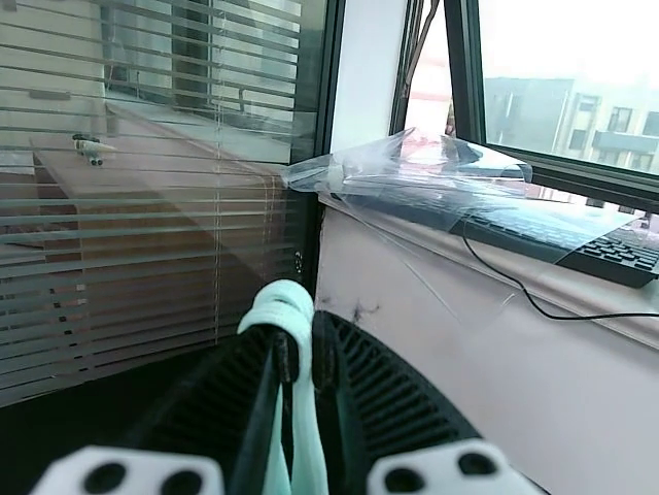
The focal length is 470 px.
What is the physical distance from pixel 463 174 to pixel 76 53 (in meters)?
0.496

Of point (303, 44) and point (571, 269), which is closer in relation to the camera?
point (571, 269)

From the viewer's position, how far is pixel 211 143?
630mm

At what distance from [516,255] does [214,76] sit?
1.401 feet

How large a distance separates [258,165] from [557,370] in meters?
0.466

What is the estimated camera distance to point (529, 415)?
52.2 centimetres

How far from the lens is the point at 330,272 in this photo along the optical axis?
725mm

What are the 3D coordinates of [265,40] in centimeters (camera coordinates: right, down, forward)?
(-8.5, -27.0, 62.7)

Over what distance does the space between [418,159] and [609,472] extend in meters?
0.441

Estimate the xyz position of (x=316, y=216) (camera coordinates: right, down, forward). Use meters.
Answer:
(-0.019, -0.042, 0.754)

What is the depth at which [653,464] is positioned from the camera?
1.429ft

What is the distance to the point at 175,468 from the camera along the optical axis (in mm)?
75

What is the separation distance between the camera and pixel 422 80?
2.531 feet

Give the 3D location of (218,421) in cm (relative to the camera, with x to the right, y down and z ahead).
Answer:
(-2.1, 3.5, 9.1)

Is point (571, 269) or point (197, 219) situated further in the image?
point (197, 219)

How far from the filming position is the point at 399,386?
100mm

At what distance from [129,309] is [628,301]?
58.2 centimetres

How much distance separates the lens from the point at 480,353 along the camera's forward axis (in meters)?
0.554

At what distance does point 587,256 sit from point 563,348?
0.324 ft

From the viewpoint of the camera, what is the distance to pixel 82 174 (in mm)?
545

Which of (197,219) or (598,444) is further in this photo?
(197,219)
